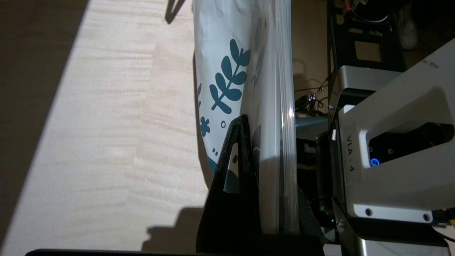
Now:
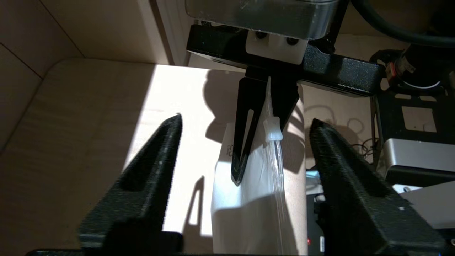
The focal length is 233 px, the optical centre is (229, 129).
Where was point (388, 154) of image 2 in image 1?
[341, 80]
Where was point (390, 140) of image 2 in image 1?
[343, 67]
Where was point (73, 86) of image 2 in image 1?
out of view
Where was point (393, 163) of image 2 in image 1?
[345, 86]
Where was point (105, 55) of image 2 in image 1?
out of view
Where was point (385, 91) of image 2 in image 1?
[340, 25]
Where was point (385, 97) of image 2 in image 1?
[340, 30]
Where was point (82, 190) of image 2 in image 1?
[18, 72]
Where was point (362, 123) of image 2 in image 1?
[318, 82]
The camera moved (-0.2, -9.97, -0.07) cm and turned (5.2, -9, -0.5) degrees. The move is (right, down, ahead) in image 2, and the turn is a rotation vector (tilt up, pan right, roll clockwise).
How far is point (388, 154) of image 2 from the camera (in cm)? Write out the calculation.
In image 1: (341, 80)
Lens distortion: small
With the camera's turn undone = (341, 80) rotated by (-5.2, 9, 0.5) degrees = (388, 99)
Parallax in y = 99 − 154 = -55 px
Pixels from centre = 99 − 129 = -30 px
Depth = (focal length × move down − pixels from centre × move ahead) ÷ parallax = (233 × (-9.97) − (-30) × (-0.07)) ÷ (-55) = (-2323.01 − 2.1) ÷ (-55) = -2325.11 ÷ (-55) = 42.3 cm
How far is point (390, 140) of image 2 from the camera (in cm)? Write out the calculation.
In image 1: (343, 67)
Lens distortion: small
With the camera's turn undone = (343, 67) rotated by (-5.2, 9, 0.5) degrees = (390, 86)
Parallax in y = 86 − 140 = -54 px
Pixels from centre = 86 − 129 = -43 px
Depth = (focal length × move down − pixels from centre × move ahead) ÷ parallax = (233 × (-9.97) − (-43) × (-0.07)) ÷ (-54) = (-2323.01 − 3.01) ÷ (-54) = -2326.02 ÷ (-54) = 43.1 cm
